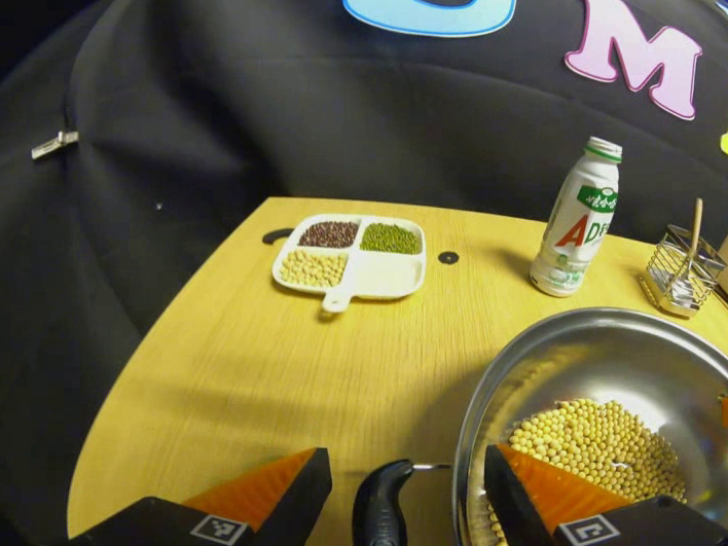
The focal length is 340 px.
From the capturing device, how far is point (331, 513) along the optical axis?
0.479ft

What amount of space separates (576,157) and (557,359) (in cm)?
51.5

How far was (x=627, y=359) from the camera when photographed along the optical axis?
7.59 inches

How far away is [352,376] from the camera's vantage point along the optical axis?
24.0 centimetres

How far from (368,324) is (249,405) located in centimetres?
13.2

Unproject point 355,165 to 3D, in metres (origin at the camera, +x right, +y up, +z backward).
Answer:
(-0.019, 0.210, -0.538)

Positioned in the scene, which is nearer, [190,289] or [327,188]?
[190,289]

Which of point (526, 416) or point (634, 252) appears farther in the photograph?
point (634, 252)

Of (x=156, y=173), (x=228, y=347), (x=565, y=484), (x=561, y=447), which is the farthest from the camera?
(x=156, y=173)

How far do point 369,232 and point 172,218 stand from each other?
42.5cm

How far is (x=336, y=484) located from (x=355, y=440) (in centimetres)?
3.8

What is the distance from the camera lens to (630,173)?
1.554 feet

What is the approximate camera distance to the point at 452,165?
1.775ft

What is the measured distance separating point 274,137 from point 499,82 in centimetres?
39.2

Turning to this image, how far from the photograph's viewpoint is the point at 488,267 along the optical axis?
0.378 m

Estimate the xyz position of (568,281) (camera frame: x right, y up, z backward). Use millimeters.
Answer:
(225, -6, -315)

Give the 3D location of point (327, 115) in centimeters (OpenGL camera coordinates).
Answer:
(-6.7, 29.3, -48.3)

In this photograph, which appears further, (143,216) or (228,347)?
(143,216)

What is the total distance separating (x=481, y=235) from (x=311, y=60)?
16.50 inches

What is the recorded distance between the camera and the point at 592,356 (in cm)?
20.0

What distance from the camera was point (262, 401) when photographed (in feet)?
0.715

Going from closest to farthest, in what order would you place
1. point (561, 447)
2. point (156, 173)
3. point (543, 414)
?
point (561, 447) < point (543, 414) < point (156, 173)

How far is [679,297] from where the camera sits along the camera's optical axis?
28.0 cm
